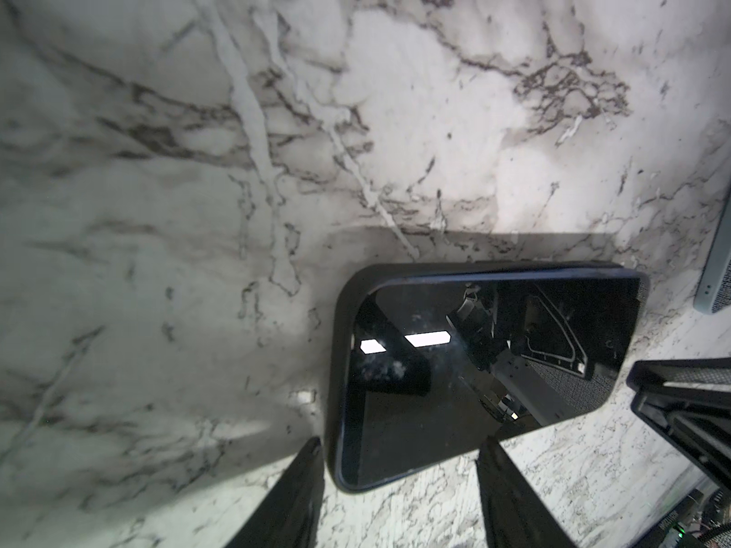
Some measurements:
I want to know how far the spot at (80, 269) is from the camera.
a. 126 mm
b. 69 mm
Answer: b. 69 mm
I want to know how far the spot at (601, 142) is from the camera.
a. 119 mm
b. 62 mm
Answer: a. 119 mm
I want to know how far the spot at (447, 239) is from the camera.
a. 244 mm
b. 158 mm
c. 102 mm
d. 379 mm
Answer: c. 102 mm
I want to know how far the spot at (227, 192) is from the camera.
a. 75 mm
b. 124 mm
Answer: a. 75 mm
